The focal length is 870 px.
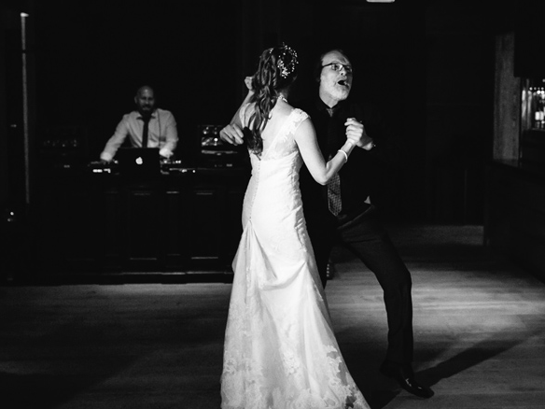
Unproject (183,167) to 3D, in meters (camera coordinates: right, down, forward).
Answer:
(-0.72, -0.30, 7.05)

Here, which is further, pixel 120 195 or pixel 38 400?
pixel 120 195

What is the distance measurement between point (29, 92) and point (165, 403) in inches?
212

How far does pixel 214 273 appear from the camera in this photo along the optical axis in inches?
280

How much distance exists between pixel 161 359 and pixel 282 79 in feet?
6.46

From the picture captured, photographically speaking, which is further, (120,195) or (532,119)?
(532,119)

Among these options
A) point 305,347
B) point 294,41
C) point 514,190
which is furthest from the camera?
point 294,41

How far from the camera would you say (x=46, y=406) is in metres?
4.12

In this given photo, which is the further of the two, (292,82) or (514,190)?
(514,190)

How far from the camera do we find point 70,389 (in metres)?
4.38

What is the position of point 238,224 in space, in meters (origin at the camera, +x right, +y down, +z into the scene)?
(-0.28, 0.16, 7.11)

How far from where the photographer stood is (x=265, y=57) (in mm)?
3681

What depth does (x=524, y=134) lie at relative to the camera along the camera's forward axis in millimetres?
8578

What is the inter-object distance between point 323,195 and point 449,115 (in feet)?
25.0

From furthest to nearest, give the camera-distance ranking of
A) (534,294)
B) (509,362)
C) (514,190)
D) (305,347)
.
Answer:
(514,190) > (534,294) > (509,362) > (305,347)

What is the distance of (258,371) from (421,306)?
2684 mm

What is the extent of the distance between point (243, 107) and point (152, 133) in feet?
14.0

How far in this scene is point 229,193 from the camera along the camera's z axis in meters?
7.05

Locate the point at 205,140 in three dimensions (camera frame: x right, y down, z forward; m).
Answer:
(-0.66, -0.63, 8.54)

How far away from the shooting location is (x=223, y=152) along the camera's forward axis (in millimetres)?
8527

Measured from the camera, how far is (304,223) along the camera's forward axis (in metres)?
3.81

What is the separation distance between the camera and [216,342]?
526 centimetres

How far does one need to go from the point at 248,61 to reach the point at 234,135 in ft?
15.9
